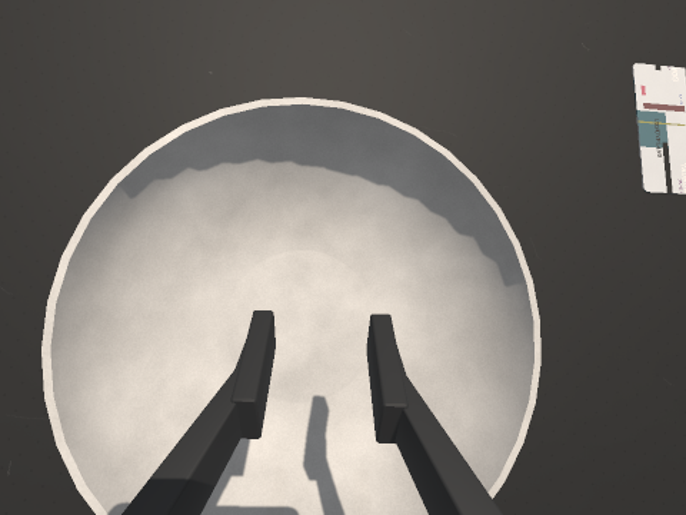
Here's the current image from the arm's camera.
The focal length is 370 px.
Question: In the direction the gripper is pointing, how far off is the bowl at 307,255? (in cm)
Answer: 8.0

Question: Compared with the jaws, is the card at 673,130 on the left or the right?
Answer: right

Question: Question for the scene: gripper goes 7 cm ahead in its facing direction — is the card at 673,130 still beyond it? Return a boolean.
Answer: true

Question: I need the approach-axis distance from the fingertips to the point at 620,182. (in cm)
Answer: 13.8

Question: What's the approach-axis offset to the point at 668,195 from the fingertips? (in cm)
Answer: 13.7

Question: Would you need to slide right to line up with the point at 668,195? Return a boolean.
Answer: true

